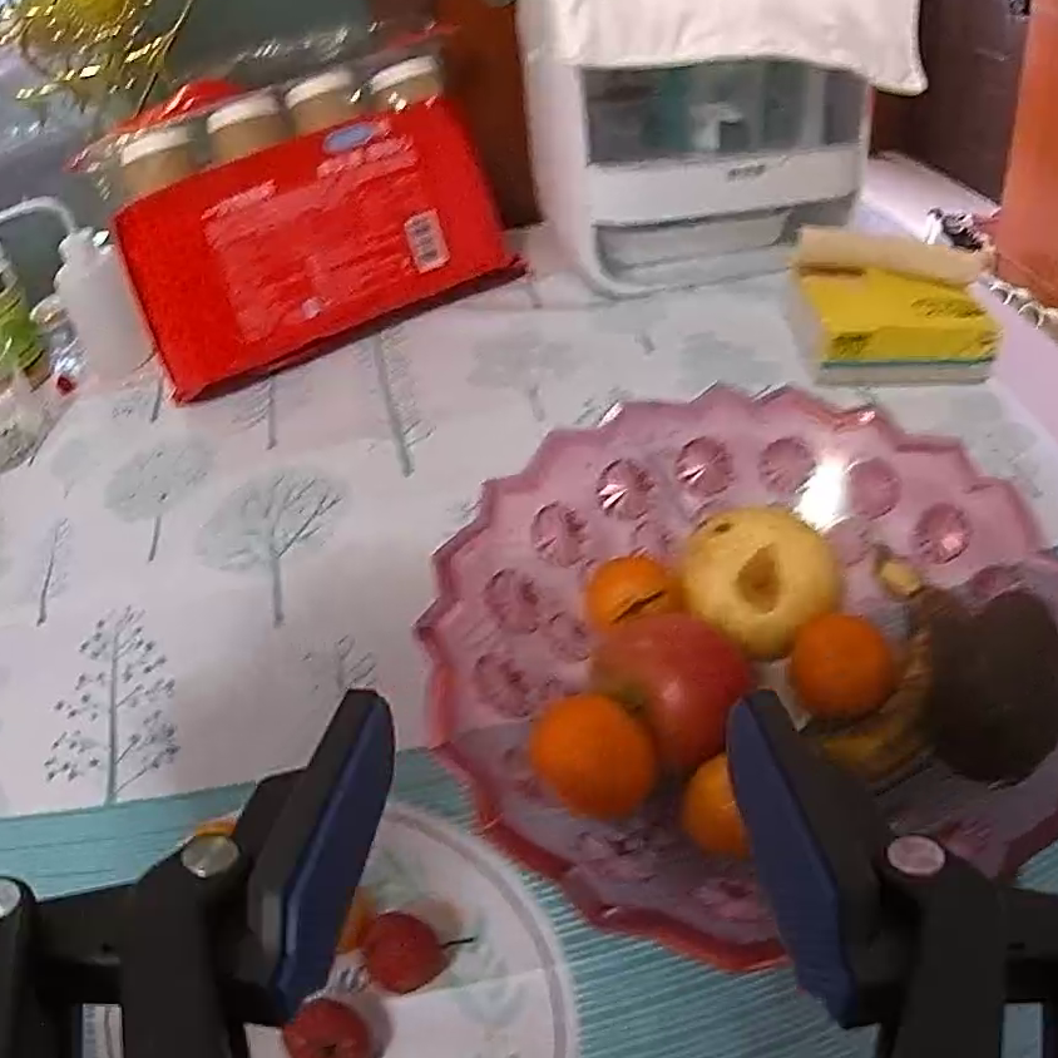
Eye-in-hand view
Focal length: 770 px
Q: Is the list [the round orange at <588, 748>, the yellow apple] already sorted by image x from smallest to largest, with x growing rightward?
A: yes
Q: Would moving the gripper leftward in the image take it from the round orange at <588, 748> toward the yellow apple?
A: no
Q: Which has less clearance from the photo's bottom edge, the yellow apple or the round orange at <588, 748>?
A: the round orange
